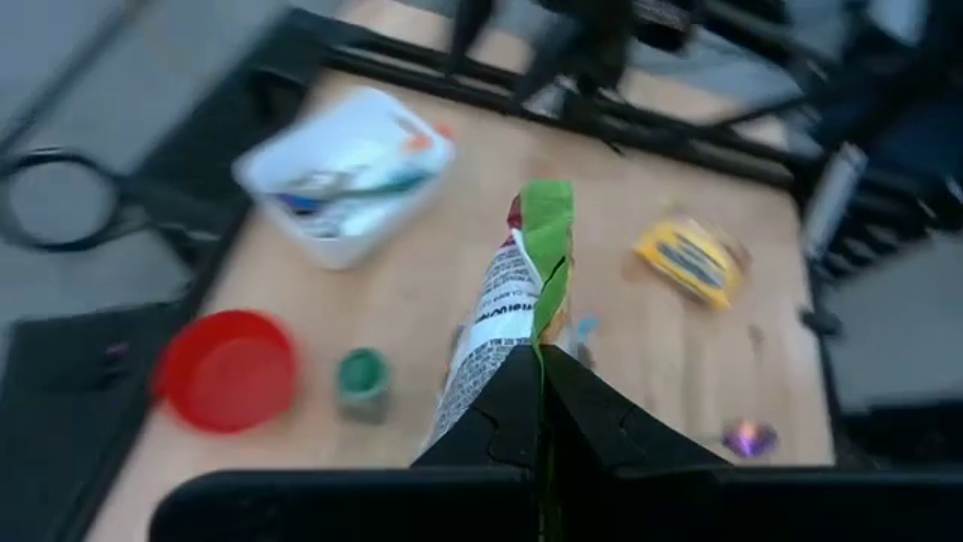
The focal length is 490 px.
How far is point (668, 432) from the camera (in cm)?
6.6
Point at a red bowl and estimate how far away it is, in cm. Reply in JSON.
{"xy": [226, 377], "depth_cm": 47.6}
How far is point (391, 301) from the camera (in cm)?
54.7
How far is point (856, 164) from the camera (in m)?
0.662
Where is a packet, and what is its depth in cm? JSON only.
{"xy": [519, 315], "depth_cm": 10.9}
